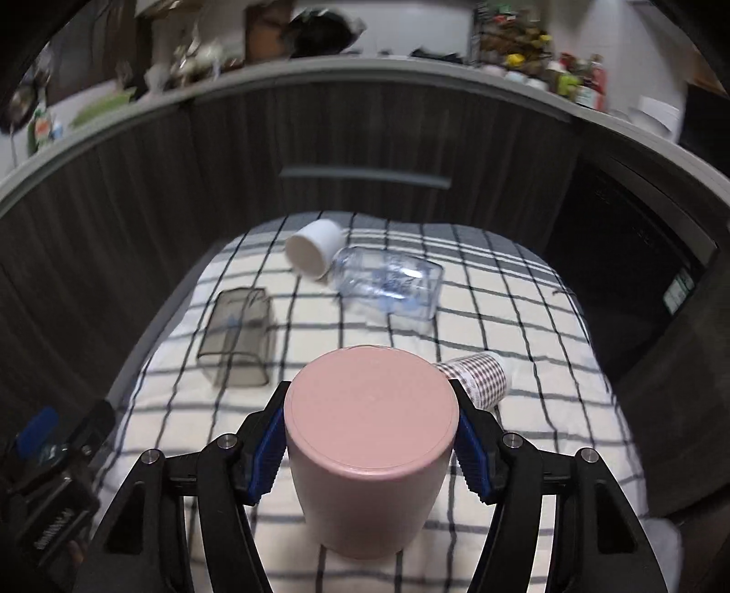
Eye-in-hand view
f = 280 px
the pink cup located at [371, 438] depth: 77 millimetres
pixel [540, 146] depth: 657 millimetres
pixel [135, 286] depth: 708 millimetres
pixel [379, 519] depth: 83 millimetres
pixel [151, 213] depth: 712 millimetres
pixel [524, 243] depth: 928 millimetres
